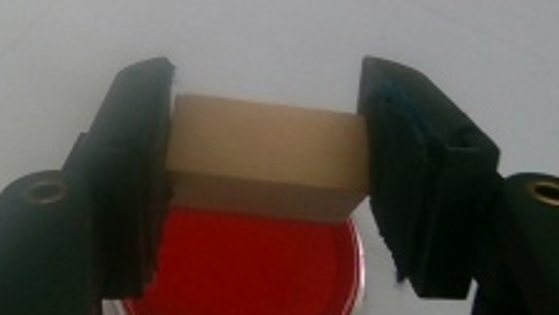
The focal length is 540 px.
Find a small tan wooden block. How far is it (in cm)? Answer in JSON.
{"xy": [268, 153], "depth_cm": 9.0}
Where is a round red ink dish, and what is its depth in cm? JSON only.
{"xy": [243, 296], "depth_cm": 15.7}
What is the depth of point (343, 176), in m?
0.090
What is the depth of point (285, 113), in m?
0.093
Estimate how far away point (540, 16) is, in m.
0.262
